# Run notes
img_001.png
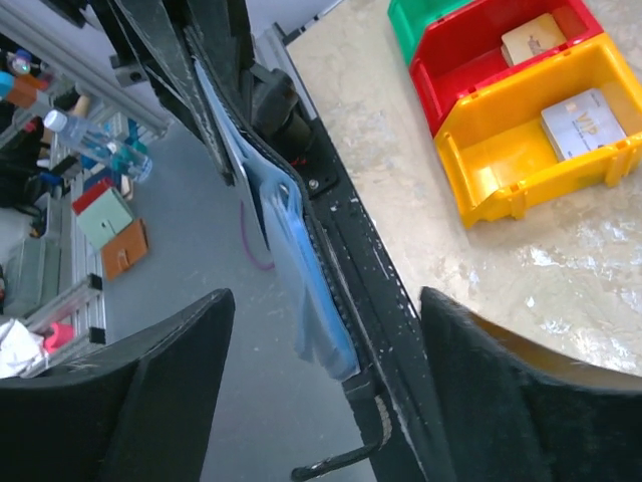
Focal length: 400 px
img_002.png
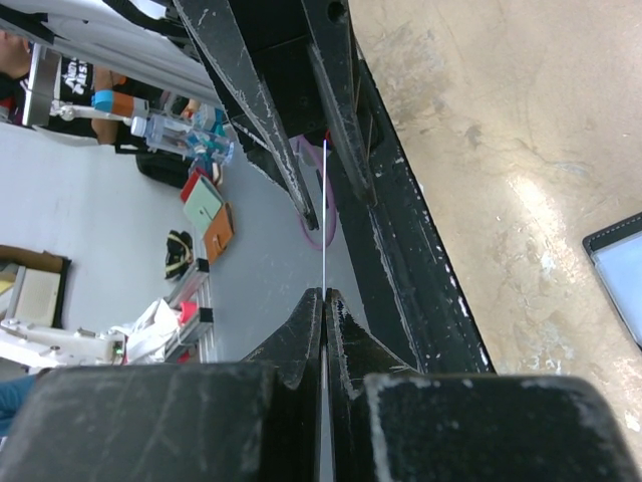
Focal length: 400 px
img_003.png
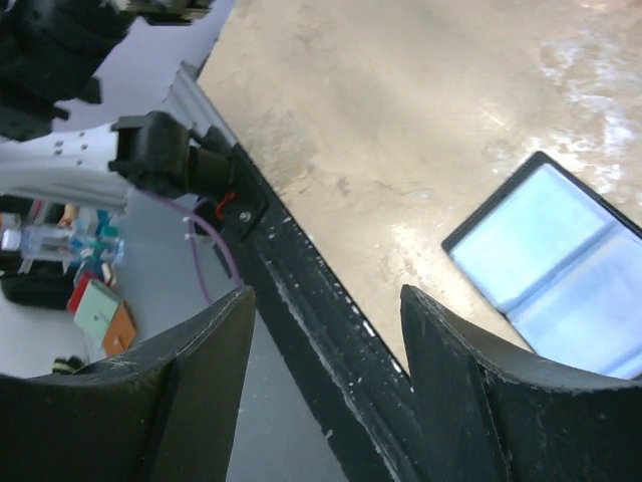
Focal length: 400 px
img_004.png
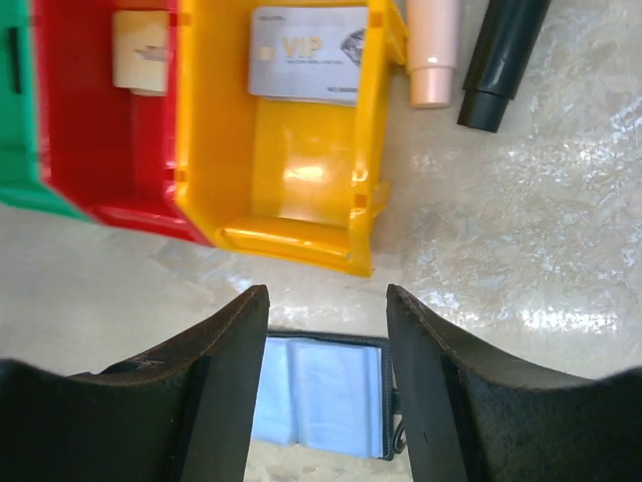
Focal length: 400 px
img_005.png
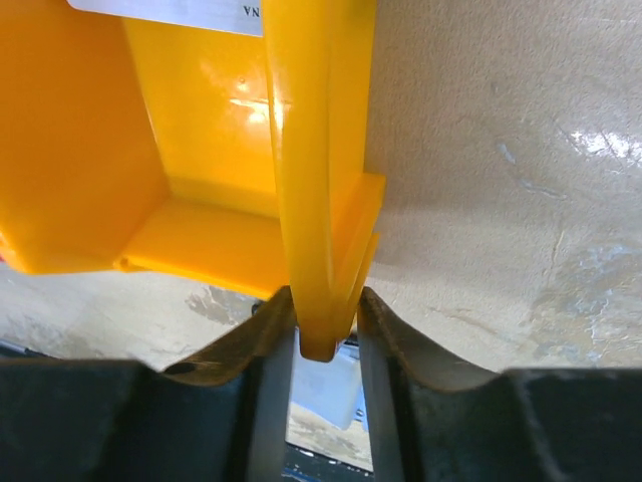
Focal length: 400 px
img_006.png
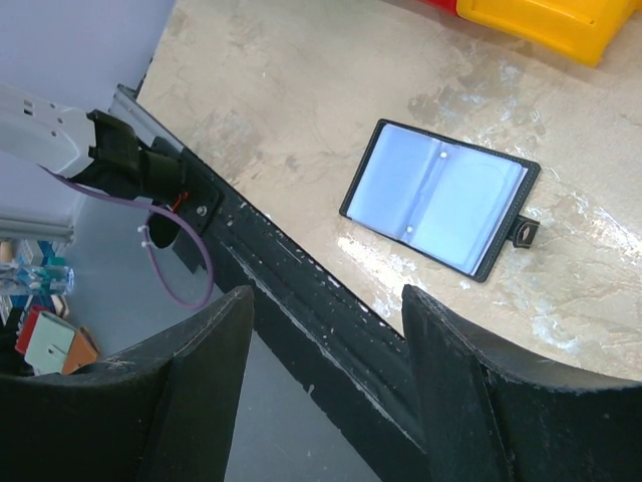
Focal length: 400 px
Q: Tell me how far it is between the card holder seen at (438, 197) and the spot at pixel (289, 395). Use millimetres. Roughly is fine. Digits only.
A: 254
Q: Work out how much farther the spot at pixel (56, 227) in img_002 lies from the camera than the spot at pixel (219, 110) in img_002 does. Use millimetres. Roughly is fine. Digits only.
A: 1514
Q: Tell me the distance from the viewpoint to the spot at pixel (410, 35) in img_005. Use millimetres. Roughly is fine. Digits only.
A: 123
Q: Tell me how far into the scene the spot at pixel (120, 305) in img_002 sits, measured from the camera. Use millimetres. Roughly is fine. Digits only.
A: 2409
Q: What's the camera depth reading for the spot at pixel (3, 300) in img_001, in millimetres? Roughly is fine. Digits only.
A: 2213
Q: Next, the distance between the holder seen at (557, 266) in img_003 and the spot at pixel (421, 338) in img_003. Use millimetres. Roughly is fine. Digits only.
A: 199
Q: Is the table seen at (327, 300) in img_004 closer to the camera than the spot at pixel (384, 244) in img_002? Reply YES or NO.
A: YES
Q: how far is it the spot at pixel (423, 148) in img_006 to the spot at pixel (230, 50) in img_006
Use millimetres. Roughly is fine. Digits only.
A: 344
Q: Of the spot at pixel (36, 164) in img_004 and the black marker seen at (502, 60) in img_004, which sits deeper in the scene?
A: spot at pixel (36, 164) in img_004
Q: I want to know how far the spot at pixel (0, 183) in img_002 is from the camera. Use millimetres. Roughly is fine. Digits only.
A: 2299
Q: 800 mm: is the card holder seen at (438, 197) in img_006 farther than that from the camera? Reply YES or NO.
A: NO
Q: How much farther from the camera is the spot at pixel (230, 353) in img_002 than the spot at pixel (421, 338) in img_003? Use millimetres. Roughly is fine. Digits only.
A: 560
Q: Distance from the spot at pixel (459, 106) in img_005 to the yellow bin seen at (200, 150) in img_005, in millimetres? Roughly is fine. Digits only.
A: 109
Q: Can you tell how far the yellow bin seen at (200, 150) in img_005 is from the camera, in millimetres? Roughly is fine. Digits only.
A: 174
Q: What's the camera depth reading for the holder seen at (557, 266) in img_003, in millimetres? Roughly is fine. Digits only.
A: 266
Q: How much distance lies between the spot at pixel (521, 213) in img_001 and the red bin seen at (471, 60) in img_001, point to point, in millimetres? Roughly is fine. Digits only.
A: 227
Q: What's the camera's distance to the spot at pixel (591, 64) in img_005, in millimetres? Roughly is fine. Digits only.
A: 112
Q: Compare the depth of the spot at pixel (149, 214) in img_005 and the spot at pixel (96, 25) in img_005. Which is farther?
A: spot at pixel (149, 214) in img_005
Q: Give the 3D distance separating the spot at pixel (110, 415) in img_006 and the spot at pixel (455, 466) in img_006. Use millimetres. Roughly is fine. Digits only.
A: 72
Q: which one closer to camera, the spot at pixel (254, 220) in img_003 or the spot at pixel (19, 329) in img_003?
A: spot at pixel (254, 220) in img_003
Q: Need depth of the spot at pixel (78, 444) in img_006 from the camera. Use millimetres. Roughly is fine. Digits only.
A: 52
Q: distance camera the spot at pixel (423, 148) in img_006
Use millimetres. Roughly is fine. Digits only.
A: 356
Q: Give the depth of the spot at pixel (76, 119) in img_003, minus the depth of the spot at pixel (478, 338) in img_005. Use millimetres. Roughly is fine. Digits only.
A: 471
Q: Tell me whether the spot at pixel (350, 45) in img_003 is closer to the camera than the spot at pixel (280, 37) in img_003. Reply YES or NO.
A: YES
